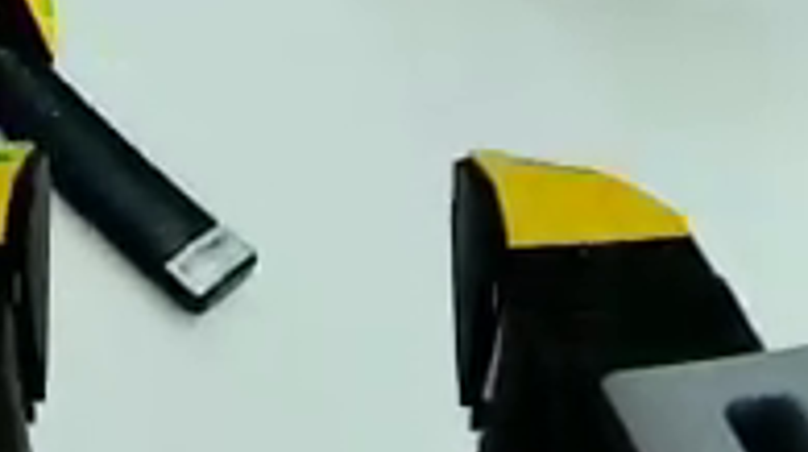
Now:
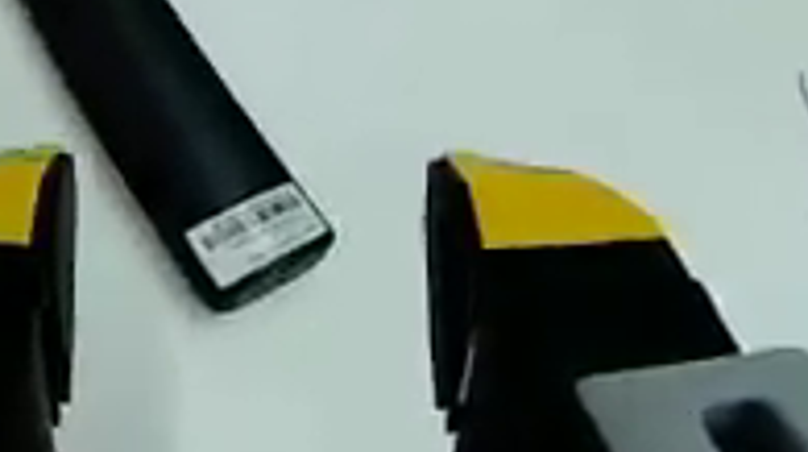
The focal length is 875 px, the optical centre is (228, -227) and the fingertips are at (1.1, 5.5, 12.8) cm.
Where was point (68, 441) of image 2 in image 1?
[41, 442]
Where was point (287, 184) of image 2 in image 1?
[217, 227]
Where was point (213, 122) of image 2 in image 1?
[157, 198]
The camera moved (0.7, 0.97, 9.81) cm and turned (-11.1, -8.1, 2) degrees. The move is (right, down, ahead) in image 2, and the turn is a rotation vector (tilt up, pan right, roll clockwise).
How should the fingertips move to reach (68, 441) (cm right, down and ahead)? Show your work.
Match in image 1: (41, 442)
Lens distortion: too large to triangulate
Depth by eye ≈ 14.5 cm
Right of the camera ≈ -3.4 cm
Down from the camera ≈ 14.4 cm
Offset = (right, down, depth) - fingertips = (-3.4, 14.4, 14.5) - (1.1, 5.5, 12.8) = (-4.5, 8.9, 1.7) cm
Between the fingers? no
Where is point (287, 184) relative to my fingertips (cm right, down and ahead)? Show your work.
Match in image 1: (217, 227)
Lens distortion: too large to triangulate
Depth by eye ≈ 19.6 cm
Right of the camera ≈ 1.4 cm
Down from the camera ≈ 10.0 cm
Offset = (right, down, depth) - fingertips = (1.4, 10.0, 19.6) - (1.1, 5.5, 12.8) = (0.3, 4.5, 6.8) cm
Between the fingers? no
